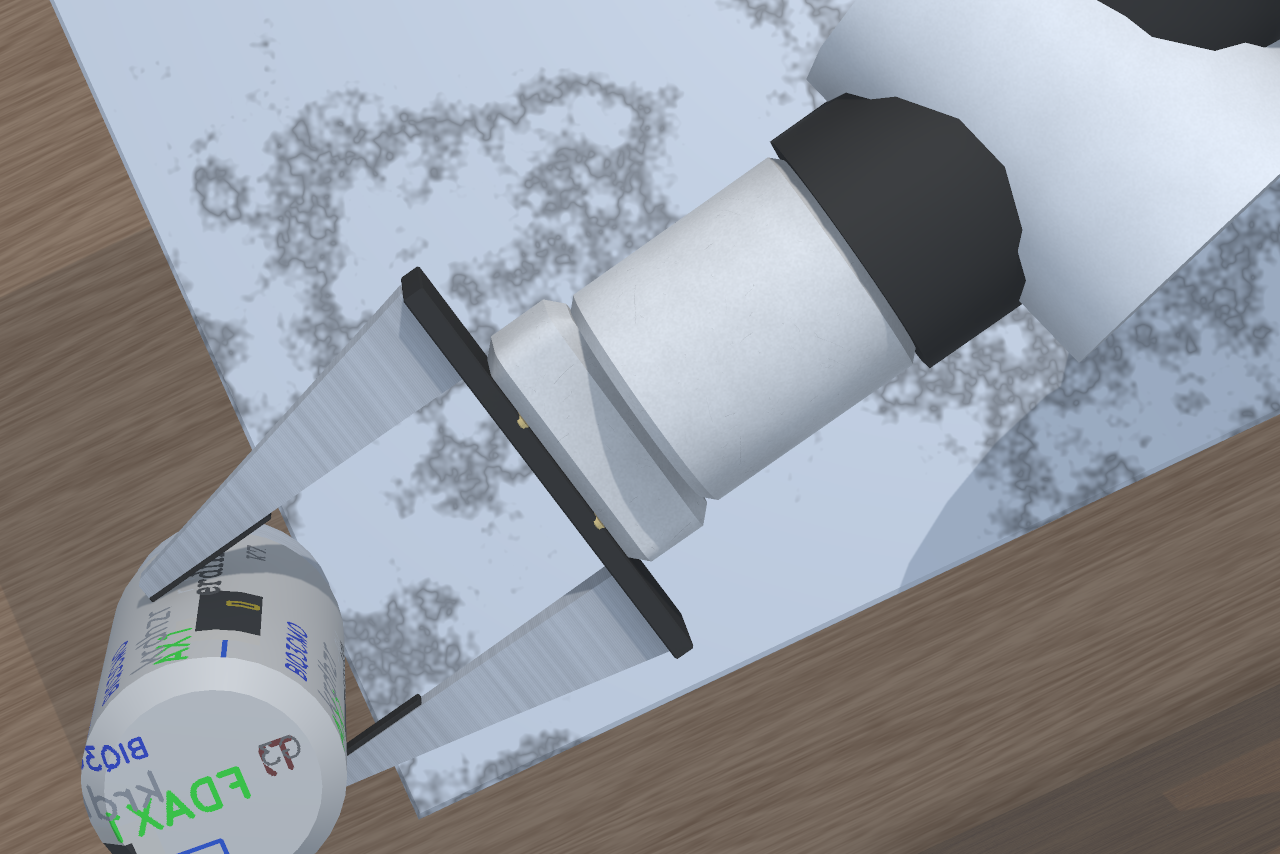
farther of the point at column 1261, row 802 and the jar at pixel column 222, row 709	the point at column 1261, row 802
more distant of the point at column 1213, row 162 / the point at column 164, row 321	the point at column 164, row 321
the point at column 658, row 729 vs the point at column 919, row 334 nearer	the point at column 919, row 334
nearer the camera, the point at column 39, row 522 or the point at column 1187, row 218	the point at column 1187, row 218
